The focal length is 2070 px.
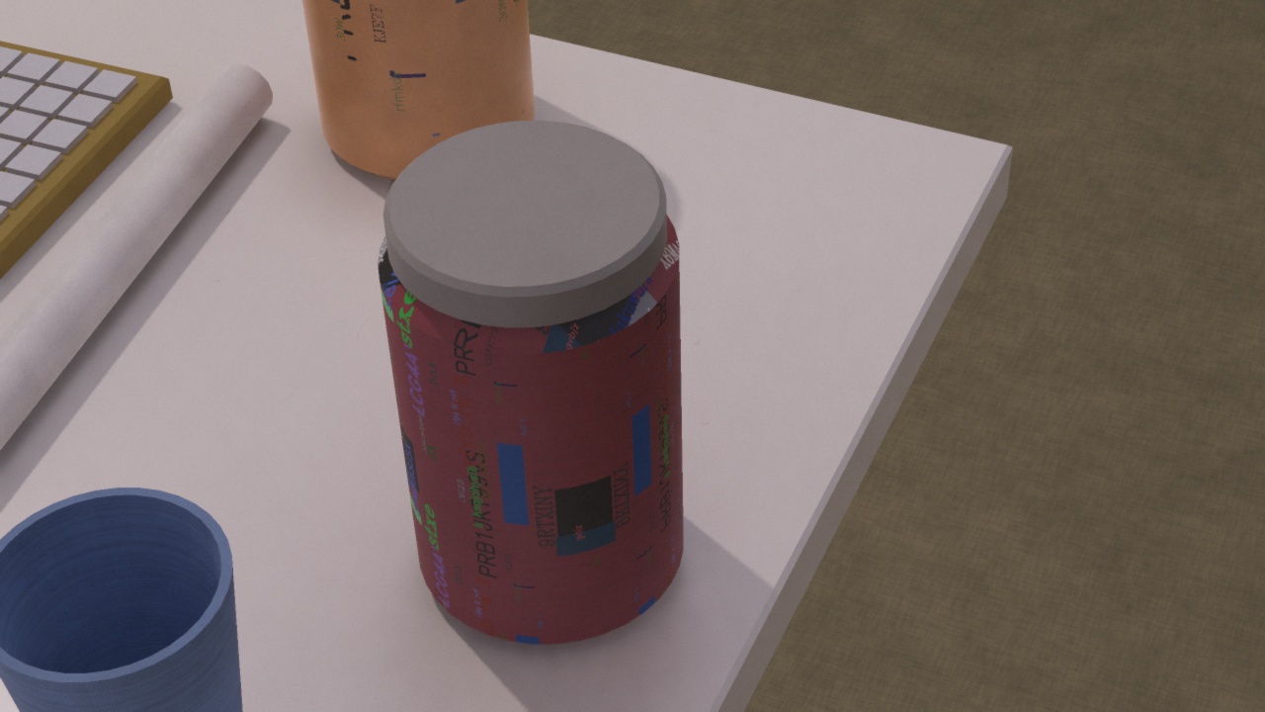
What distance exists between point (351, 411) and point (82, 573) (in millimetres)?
169

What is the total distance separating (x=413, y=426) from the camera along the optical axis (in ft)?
2.03

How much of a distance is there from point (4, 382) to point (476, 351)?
9.24 inches

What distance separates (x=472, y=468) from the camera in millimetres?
609

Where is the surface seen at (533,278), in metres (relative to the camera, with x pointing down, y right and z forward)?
(-0.021, -0.027, 0.567)

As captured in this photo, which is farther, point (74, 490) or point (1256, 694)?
point (1256, 694)

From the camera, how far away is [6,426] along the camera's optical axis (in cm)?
72.5

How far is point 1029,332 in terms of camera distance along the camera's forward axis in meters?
1.76

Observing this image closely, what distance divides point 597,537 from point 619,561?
1.6cm

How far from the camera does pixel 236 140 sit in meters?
0.85

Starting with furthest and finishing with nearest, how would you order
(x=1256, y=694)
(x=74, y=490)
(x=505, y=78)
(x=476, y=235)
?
(x=1256, y=694)
(x=505, y=78)
(x=74, y=490)
(x=476, y=235)

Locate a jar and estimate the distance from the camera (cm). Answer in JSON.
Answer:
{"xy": [538, 377], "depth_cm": 58.0}

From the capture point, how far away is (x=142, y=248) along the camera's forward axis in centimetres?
79.4

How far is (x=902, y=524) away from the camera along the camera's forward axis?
63.10 inches

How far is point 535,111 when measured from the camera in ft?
2.89

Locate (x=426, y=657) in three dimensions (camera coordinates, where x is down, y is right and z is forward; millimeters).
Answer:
(96, -66, 662)

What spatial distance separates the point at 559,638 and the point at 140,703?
0.501ft

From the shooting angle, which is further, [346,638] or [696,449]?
[696,449]
